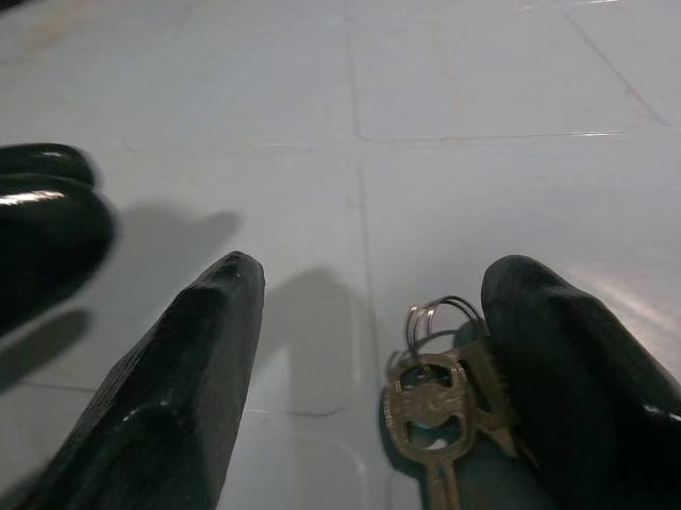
Tell me the distance between the point at (197, 247) and the point at (222, 480). Give it in inches. Use a full sentence. Answer: The segment joining the point at (197, 247) and the point at (222, 480) has a length of 3.4 inches.
Of the point at (197, 247) and the point at (77, 351), which lies nearer to the camera? Use a full sentence. Answer: The nearer to the camera, of the point at (197, 247) and the point at (77, 351), is the point at (77, 351).
depth from camera for the point at (336, 253)
Give it in inches. Use a full sentence. Answer: The distance from the camera to the point at (336, 253) is 5.3 inches.
